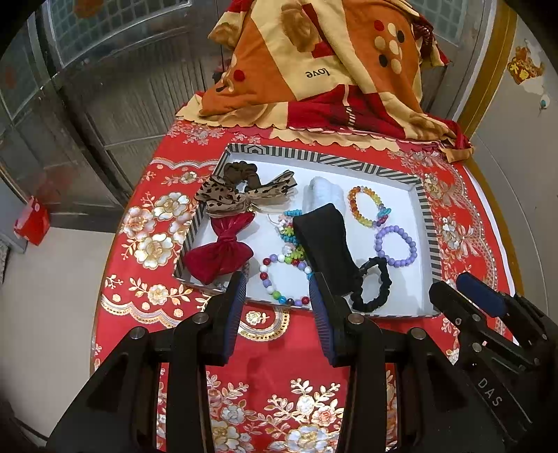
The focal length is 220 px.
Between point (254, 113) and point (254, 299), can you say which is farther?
point (254, 113)

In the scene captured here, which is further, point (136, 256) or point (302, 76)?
point (302, 76)

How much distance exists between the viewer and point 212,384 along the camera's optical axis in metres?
0.190

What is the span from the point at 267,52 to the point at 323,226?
1.356 ft

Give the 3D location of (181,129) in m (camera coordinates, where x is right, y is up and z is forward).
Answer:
(-0.207, 0.215, 0.404)

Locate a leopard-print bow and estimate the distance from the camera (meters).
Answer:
(240, 196), 0.284 meters

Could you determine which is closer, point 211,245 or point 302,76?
point 211,245

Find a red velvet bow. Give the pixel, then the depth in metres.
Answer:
(221, 256), 0.234 metres

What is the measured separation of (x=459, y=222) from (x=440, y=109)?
574 mm

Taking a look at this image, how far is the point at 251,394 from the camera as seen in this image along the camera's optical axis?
0.186 m

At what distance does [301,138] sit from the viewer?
38.5 cm

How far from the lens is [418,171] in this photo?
0.361 metres

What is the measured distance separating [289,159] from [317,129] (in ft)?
0.401

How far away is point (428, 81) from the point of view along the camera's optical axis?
47.2cm

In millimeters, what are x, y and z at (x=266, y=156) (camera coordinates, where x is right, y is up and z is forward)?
(-15, 116, 335)

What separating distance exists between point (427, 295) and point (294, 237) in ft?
0.671

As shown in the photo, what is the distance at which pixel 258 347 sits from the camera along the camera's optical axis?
215mm

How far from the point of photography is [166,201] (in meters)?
0.312

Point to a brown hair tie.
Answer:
(240, 172)

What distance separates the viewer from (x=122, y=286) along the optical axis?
0.773 ft
